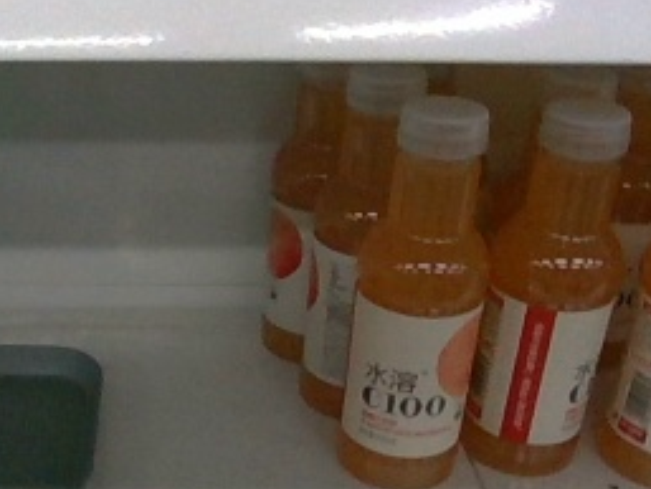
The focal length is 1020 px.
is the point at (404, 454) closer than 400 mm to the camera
No.

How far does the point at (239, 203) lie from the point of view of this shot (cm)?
Roughly 65.6 cm.

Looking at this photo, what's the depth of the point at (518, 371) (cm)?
Roughly 53.4 cm.

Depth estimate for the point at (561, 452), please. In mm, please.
Roughly 559 mm.

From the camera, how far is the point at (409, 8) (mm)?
Roughly 277 mm.

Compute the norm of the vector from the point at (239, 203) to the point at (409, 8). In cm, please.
Roughly 38.8 cm.

